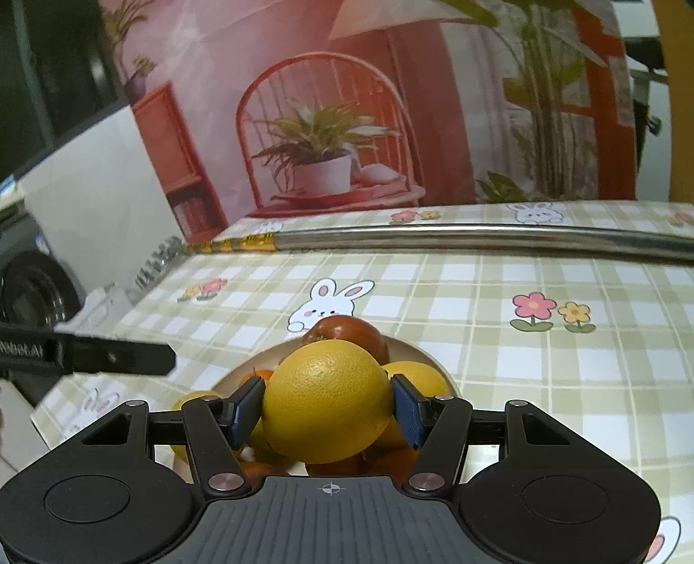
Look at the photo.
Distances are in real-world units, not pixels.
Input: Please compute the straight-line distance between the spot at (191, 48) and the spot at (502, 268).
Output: 84.9 centimetres.
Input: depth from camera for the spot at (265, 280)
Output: 44.8 centimetres.
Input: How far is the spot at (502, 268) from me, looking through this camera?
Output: 33.1 centimetres.
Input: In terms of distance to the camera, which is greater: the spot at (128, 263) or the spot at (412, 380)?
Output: The spot at (128, 263).
